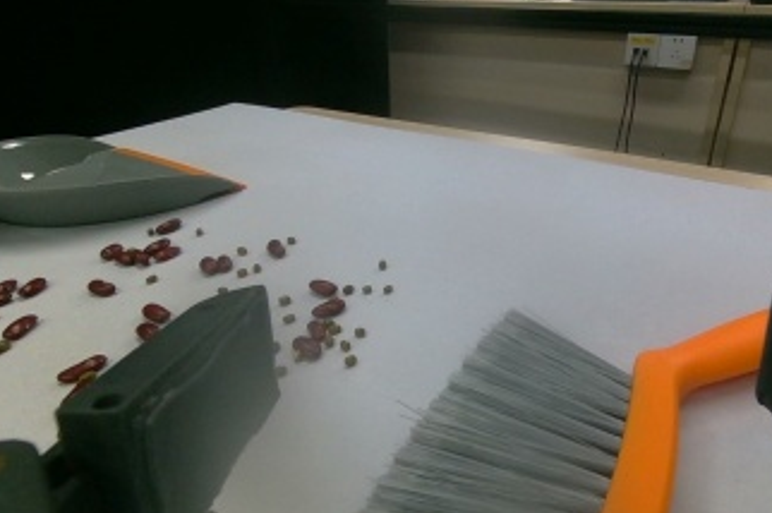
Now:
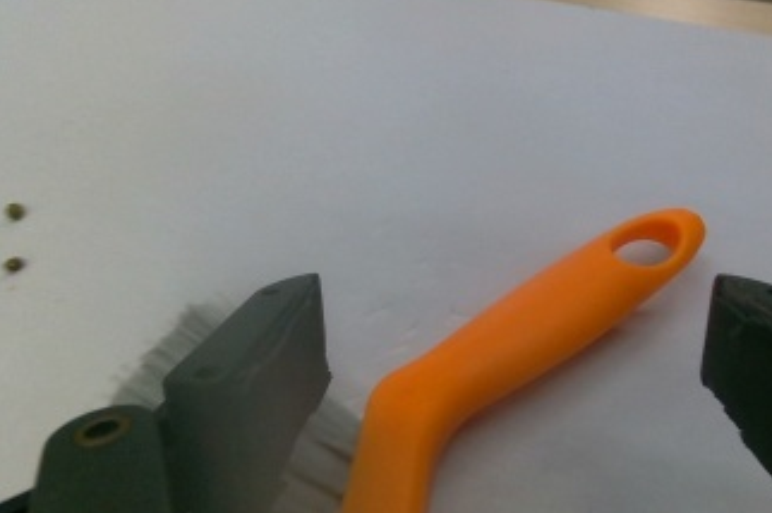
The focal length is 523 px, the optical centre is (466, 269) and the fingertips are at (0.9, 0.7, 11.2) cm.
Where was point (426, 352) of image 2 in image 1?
[665, 345]
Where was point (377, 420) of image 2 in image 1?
[644, 369]
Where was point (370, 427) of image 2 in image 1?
[641, 372]
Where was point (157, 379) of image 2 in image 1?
[497, 344]
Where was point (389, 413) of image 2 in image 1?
[651, 367]
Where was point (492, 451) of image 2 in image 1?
[712, 414]
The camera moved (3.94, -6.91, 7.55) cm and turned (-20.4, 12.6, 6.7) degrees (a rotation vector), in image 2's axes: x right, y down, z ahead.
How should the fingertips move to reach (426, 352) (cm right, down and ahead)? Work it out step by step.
In image 1: (665, 345)
Lens distortion: small
Corrected for the turn = (665, 345) rotated by (20.4, -12.6, -6.7) degrees = (540, 141)
Shift in y = 141 − 352 = -211 px
Pixels from centre = 141 − 269 = -128 px
Depth = (focal length × move down − pixels from centre × move ahead) ÷ shift = (523 × (-6.91) − (-128) × 7.55) ÷ (-211) = (-3613.93 − (-966.4)) ÷ (-211) = -2647.53 ÷ (-211) = 12.5 cm
Right of the camera = (x − centre x) × depth ÷ focal length = (426 − 466) × 12.5 ÷ 523 = -1.0 cm
Down from the camera = (y − centre y) × depth ÷ focal length = (352 − 269) × 12.5 ÷ 523 = 2.0 cm
Offset = (right, down, depth) − fingertips = (-1.0, 2.0, 12.5) − (0.9, 0.7, 11.2) = (-1.9, 1.3, 1.3) cm
Between the fingers? maybe
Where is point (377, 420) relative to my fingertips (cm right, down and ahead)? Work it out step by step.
In image 1: (644, 369)
Lens distortion: small
Corrected for the turn = (644, 369) rotated by (20.4, -12.6, -6.7) degrees = (521, 166)
Shift in y = 166 − 420 = -254 px
Pixels from centre = 166 − 269 = -103 px
Depth = (focal length × move down − pixels from centre × move ahead) ÷ shift = (523 × (-6.91) − (-103) × 7.55) ÷ (-254) = (-3613.93 − (-777.65)) ÷ (-254) = -2836.28 ÷ (-254) = 11.2 cm
Right of the camera = (x − centre x) × depth ÷ focal length = (377 − 466) × 11.2 ÷ 523 = -1.9 cm
Down from the camera = (y − centre y) × depth ÷ focal length = (420 − 269) × 11.2 ÷ 523 = 3.2 cm
Offset = (right, down, depth) − fingertips = (-1.9, 3.2, 11.2) − (0.9, 0.7, 11.2) = (-2.8, 2.5, 0.0) cm
Between the fingers? no
